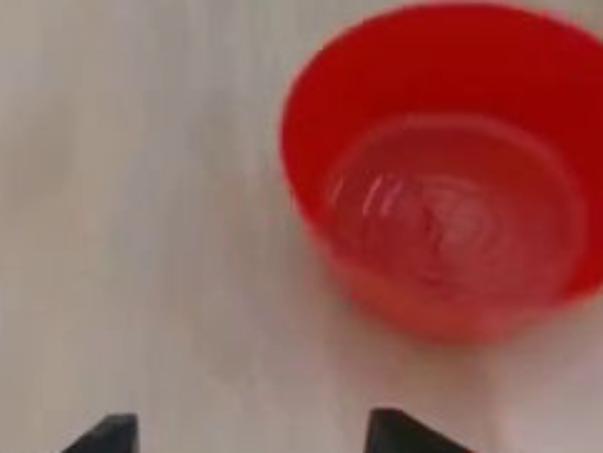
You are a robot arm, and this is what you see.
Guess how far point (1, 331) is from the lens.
Point (1, 331) sits about 27.1 cm away.
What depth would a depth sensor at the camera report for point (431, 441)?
About 9.6 cm.
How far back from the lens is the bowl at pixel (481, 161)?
The bowl at pixel (481, 161) sits about 30.4 cm away.
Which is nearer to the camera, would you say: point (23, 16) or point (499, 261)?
Point (499, 261) is in front.
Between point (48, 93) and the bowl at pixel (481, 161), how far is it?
17.2 cm or so.
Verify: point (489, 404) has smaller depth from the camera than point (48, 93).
yes
